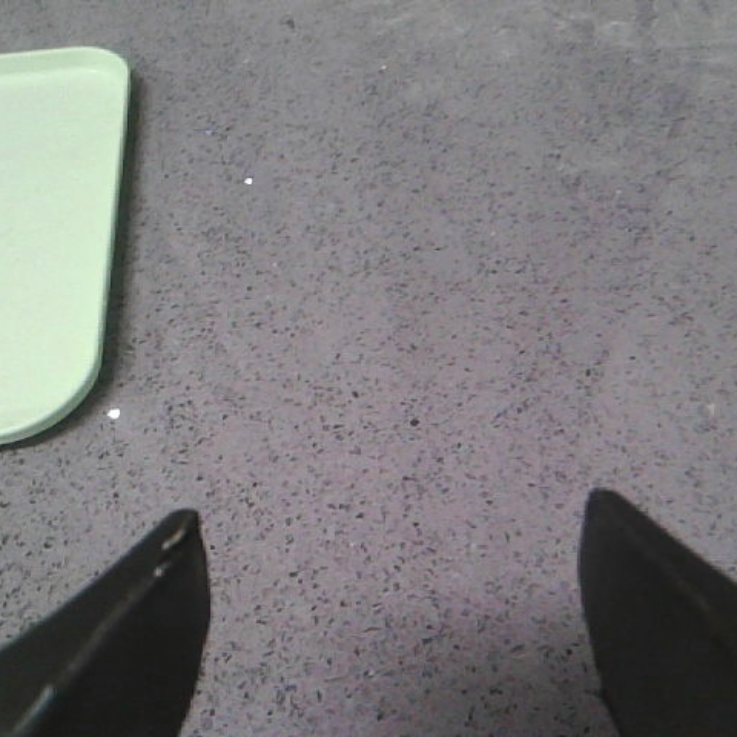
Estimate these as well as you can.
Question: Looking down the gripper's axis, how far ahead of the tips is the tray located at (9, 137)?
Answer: 320 millimeters.

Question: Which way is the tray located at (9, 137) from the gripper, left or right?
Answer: Left.

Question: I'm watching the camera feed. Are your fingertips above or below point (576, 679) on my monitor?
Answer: Above.

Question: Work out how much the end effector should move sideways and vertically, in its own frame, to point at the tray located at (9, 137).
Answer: Left 205 millimeters, up 35 millimeters.

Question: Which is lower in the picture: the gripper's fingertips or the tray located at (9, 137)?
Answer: The gripper's fingertips.

